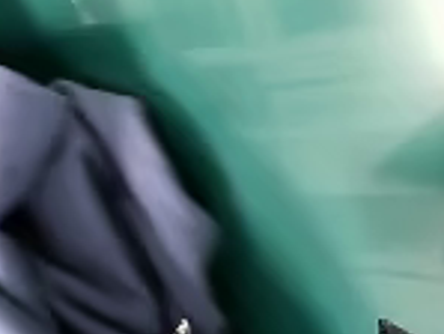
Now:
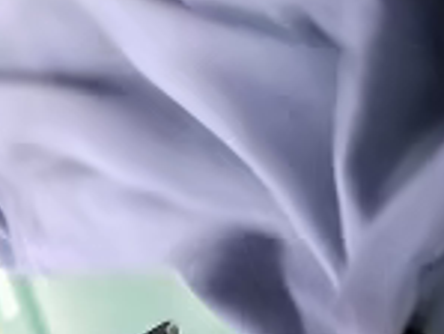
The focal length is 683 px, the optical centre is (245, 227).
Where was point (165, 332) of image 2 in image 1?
on the gripper
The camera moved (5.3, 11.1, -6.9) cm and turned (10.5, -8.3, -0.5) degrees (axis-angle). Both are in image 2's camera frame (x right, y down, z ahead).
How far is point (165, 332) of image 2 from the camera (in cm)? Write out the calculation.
Match in image 1: it moves with the camera, so can't triangulate
Estimated depth ≈ 18.7 cm
